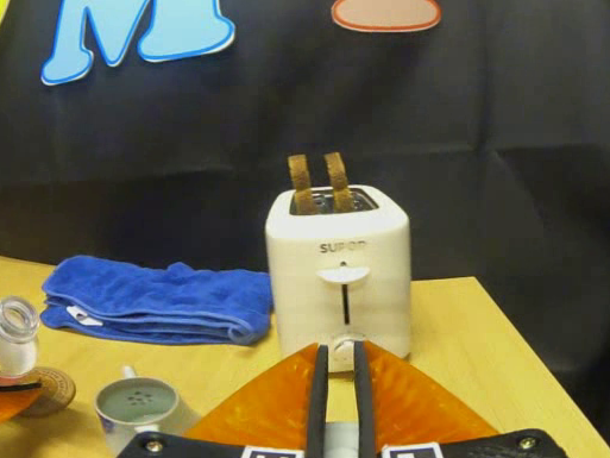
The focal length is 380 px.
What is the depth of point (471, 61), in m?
0.500
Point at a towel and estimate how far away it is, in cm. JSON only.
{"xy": [177, 303], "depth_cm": 40.6}
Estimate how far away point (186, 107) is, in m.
0.495
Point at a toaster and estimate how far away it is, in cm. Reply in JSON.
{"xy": [337, 252], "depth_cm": 29.0}
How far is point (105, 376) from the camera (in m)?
0.279
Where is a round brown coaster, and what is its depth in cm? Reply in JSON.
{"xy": [56, 381], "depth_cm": 24.3}
